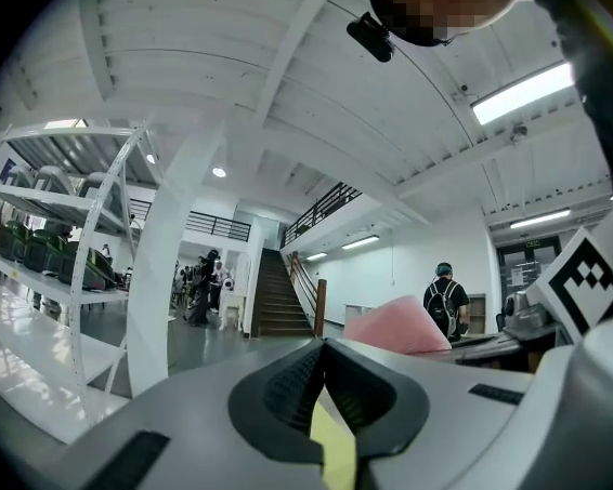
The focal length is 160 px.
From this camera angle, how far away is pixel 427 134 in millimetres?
1296

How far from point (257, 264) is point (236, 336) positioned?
1330mm

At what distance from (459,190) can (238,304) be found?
4403 millimetres

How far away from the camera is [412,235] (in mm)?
2984

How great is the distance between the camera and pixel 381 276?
11.191 ft

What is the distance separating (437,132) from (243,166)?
561.0cm

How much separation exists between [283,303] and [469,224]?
4.09 metres

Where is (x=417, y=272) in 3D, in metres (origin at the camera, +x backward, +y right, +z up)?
(-2.706, 2.121, -0.498)

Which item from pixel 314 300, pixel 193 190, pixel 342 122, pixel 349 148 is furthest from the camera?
pixel 314 300

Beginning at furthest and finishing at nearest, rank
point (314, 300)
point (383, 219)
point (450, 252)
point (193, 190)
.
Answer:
1. point (314, 300)
2. point (383, 219)
3. point (450, 252)
4. point (193, 190)

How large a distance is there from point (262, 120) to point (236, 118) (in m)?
0.27

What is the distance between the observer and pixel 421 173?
1782 millimetres

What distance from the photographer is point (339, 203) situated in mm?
3726

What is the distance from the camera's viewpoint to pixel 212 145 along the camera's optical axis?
4.270ft

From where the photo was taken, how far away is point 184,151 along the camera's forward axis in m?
1.09

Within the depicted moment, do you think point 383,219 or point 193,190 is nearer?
point 193,190

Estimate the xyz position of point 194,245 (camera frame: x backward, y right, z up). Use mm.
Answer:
(-5520, -4139, 53)

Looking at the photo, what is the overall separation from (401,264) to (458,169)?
2.17 metres

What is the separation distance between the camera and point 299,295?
4.45 meters

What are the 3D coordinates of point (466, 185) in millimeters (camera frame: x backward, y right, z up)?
(-1720, 2307, 937)

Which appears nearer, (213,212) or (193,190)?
(193,190)

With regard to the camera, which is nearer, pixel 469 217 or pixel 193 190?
pixel 193 190

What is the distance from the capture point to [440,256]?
2379mm
